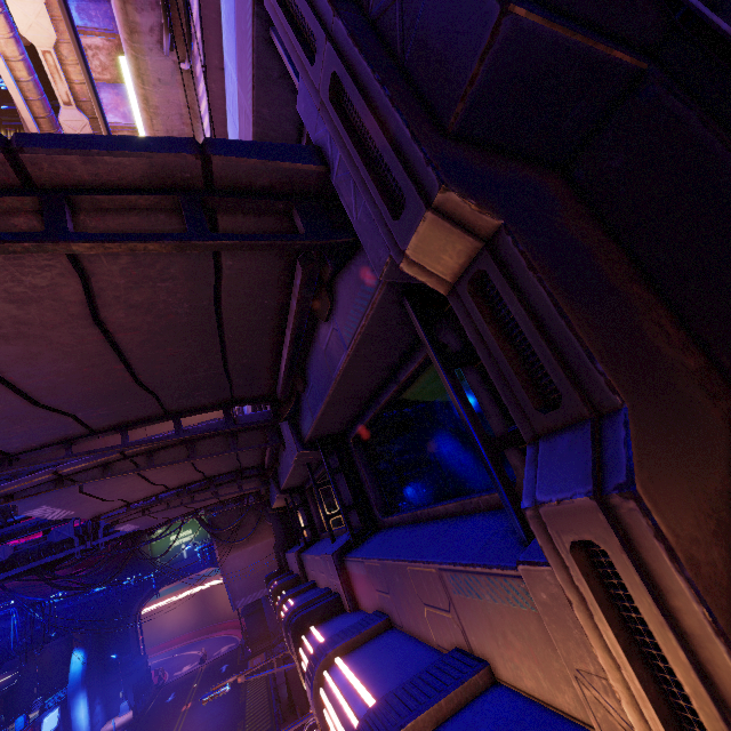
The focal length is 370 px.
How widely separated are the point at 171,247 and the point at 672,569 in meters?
2.37

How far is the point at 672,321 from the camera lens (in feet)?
4.13

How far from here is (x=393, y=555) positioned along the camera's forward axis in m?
3.40

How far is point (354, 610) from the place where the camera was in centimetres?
488

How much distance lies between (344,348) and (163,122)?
16.5ft

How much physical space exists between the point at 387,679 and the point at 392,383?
236cm

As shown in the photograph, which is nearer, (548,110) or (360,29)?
(548,110)

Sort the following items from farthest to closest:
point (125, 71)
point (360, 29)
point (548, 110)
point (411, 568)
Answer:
point (125, 71)
point (411, 568)
point (360, 29)
point (548, 110)

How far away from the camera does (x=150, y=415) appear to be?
4805 mm

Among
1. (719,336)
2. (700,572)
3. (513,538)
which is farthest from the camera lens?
(513,538)

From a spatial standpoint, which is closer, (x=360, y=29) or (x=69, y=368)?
(x=360, y=29)

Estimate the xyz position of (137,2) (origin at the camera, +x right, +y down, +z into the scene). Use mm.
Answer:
(-2642, -4205, 4238)

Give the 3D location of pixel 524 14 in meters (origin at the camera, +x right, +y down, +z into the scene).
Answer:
(0.45, -0.99, 1.03)

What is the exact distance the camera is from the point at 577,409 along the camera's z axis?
42.4 inches

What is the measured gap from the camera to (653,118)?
1.21m

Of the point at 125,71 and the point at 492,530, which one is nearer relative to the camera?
the point at 492,530

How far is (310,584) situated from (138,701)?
164 feet

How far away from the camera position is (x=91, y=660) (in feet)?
134

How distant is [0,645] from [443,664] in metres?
33.8

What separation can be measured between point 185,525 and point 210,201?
58.9 meters

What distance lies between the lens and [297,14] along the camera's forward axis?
189cm

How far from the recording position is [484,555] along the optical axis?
211 cm

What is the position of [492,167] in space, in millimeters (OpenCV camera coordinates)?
(463, -721, 1329)
